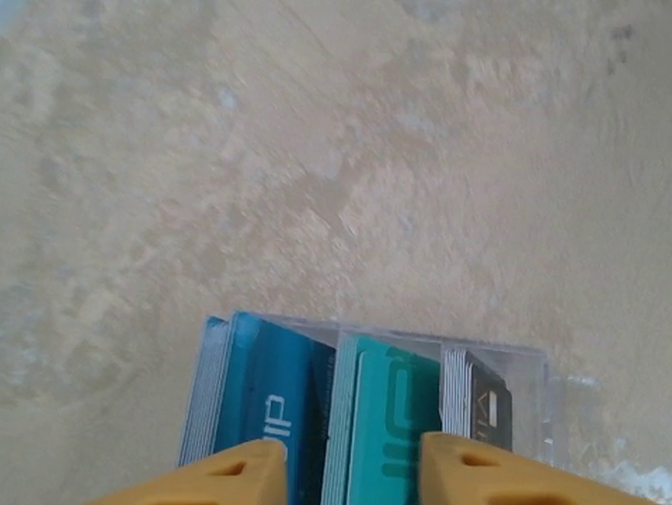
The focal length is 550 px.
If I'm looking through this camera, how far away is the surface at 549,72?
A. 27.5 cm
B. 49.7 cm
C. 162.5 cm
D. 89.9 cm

A.

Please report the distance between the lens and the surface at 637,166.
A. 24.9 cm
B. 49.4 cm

A.

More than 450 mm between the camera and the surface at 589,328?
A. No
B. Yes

A.

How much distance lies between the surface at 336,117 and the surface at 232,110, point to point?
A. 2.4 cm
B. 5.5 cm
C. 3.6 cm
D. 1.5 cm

B.

